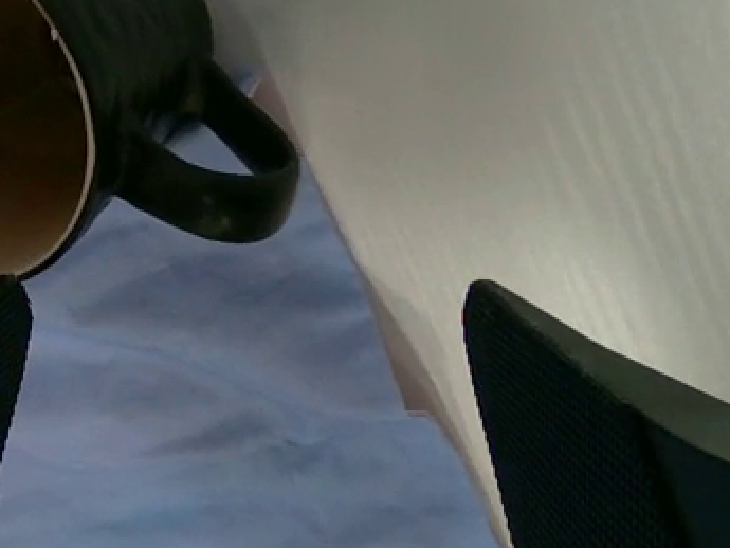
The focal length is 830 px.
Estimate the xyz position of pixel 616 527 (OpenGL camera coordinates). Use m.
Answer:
(0.026, -0.026, -0.094)

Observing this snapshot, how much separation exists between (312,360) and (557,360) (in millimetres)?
130

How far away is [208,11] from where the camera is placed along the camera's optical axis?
0.642ft

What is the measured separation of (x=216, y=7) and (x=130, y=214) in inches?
2.51

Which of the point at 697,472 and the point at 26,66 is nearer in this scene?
the point at 697,472

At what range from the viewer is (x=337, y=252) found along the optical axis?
8.49 inches

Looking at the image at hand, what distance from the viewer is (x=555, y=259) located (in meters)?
0.206

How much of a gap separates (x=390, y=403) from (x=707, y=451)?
0.157 meters

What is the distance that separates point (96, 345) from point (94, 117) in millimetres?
135

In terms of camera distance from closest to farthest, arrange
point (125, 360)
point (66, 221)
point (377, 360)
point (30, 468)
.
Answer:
point (66, 221)
point (377, 360)
point (125, 360)
point (30, 468)

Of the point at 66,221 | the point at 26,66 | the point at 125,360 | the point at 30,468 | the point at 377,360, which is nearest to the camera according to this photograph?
the point at 66,221

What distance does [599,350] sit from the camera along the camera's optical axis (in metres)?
0.114

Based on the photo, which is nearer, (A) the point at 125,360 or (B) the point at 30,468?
(A) the point at 125,360

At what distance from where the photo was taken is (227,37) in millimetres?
198

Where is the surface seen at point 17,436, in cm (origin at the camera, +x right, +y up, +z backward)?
(-11.6, -5.5, -27.1)

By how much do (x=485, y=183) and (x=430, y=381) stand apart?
0.058 m

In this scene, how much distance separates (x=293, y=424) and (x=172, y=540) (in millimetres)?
69

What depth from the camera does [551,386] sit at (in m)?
0.111

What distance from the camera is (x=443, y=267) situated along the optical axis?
0.699 feet

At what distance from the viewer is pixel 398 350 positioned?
22.6 cm

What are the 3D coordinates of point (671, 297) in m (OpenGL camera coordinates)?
(0.071, -0.005, -0.204)

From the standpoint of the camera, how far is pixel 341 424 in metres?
0.239

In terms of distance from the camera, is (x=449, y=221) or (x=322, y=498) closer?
(x=449, y=221)
